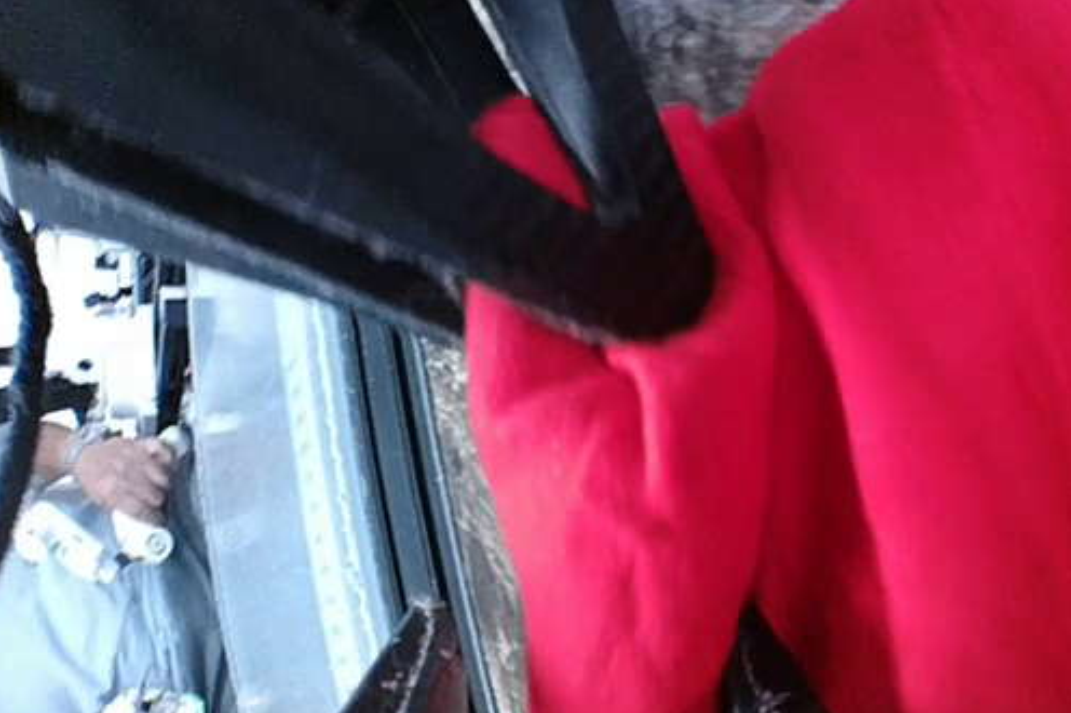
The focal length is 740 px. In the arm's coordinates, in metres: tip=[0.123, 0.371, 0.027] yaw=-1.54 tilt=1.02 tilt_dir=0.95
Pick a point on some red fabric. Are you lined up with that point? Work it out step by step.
Red fabric: at (968, 424)
Going straight down, the gripper lands at: (588, 641)
Error right in the picture ~ 0.036 m
Error up in the picture ~ 0.027 m
Picture right, in the arm's axes = (cos(yaw), sin(yaw)) = (cos(-1.54), sin(-1.54)) = (0.031, -1.000)
Picture up, in the arm's axes = (-sin(yaw), cos(yaw)) = (1.000, 0.031)
Move = error right * picture right + error up * picture up = 0.036 * (0.031, -1.000) + 0.027 * (1.000, 0.031) = (0.028, -0.035) m
New position = tip + move = (0.123, 0.371) + (0.028, -0.035) = (0.151, 0.336) m
Length of the move = sqrt(0.028**2 + (-0.035)**2) = 0.045 m
Lined up (within 0.02 m)? 0.045 >= 0.02, so no
